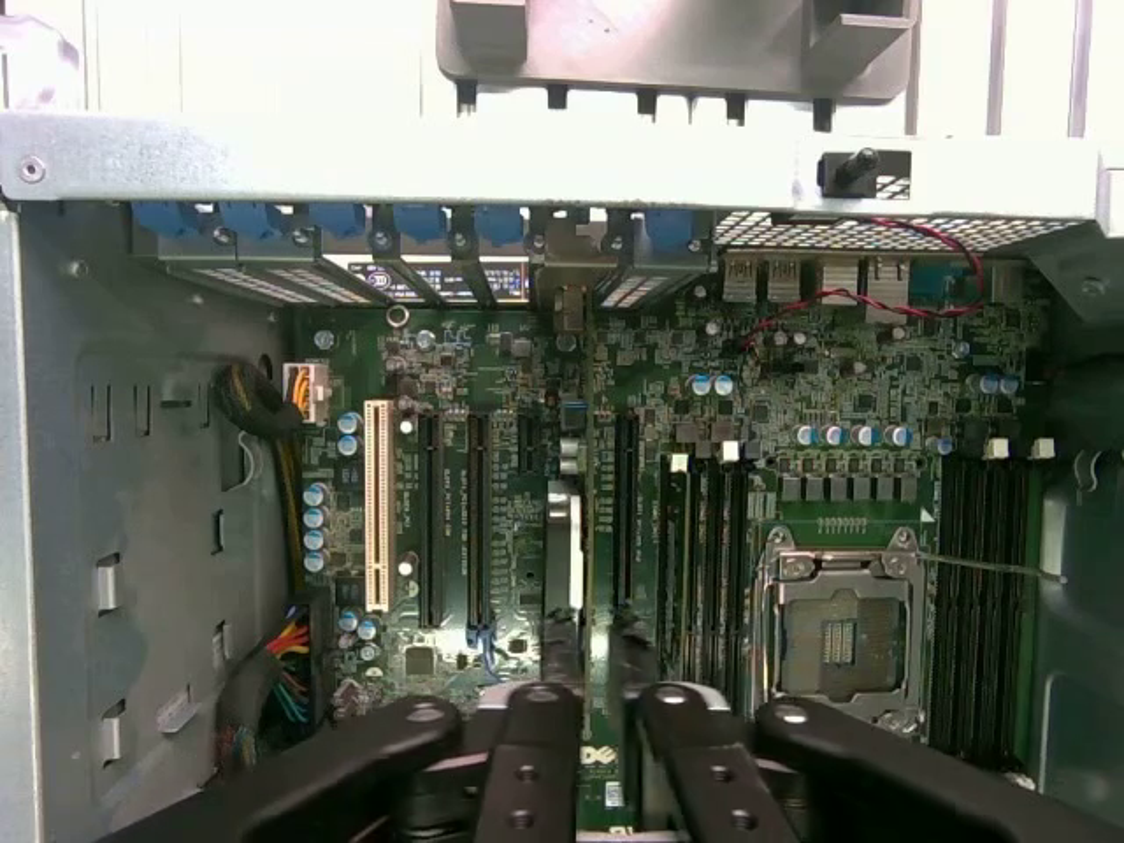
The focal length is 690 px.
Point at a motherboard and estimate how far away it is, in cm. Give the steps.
Location: (677, 466)
Opposite edges: (304, 558), (960, 533)
Span in the image = √((960 − 304)² + (558 − 533)²) = 656 px
Actual span ≈ 28.0 cm
Depth = focal length × actual span / span in the image = 690 × 28.0 / 656 = 29.5 cm
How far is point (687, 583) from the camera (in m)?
0.30
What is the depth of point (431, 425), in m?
0.28
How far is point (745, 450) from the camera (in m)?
0.28
